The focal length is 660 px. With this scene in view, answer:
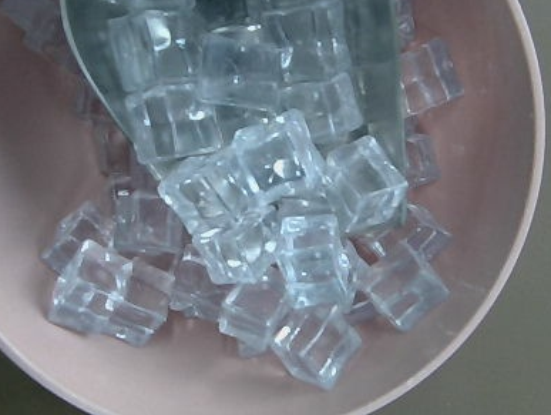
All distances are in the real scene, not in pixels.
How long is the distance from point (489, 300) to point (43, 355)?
0.497 ft

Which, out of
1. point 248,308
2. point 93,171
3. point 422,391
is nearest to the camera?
point 248,308

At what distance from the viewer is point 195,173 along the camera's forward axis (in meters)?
0.221

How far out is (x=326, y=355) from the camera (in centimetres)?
24.4

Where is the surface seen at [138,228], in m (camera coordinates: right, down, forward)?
(-0.052, 0.008, 0.251)

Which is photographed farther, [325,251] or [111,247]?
[111,247]

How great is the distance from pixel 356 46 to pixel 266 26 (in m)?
0.031

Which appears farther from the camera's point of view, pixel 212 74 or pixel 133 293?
pixel 133 293

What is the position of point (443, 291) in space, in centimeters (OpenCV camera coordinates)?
(6.2, 3.1, 24.4)

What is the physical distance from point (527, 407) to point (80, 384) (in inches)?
9.18

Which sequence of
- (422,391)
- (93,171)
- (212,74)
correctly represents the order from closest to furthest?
(212,74) < (93,171) < (422,391)

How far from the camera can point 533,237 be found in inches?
12.92

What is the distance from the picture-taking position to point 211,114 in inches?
8.56

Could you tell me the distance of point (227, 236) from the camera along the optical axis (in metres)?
0.227

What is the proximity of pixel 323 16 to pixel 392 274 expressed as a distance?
9.8cm

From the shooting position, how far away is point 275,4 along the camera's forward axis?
21.2 cm

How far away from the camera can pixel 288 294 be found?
23.1 cm

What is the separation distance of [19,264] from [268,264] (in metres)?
0.091

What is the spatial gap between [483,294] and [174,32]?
13.7cm

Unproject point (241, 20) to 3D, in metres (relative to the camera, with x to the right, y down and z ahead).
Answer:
(-0.011, -0.061, 0.215)

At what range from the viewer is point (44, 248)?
25.7 centimetres

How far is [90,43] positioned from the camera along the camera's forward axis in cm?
20.7

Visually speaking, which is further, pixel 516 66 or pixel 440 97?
pixel 440 97
